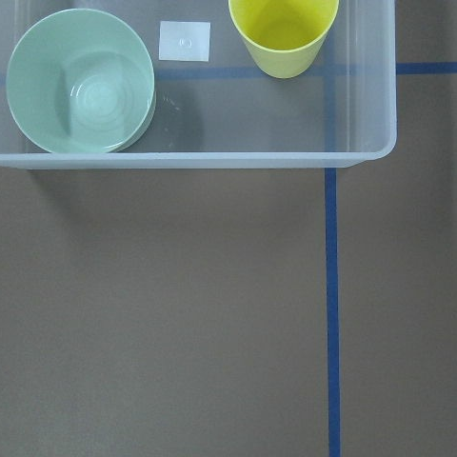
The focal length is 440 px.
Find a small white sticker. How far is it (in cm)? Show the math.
Position in the image: (185, 40)
Edges: (159, 40), (209, 42)
Size in the image = sqrt((209 - 159)^2 + (42 - 40)^2) = 50 px
Actual size ≈ 4.5 cm
Depth = focal length * actual size / size in the image = 440 * 4.5 / 50 = 39.6 cm
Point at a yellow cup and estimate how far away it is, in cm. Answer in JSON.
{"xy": [283, 36], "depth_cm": 38.7}
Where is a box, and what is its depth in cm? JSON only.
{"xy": [203, 160], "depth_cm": 30.7}
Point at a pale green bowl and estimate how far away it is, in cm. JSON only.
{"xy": [81, 80], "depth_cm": 39.1}
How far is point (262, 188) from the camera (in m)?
0.39
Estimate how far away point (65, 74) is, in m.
0.39
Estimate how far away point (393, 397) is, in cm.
38.2
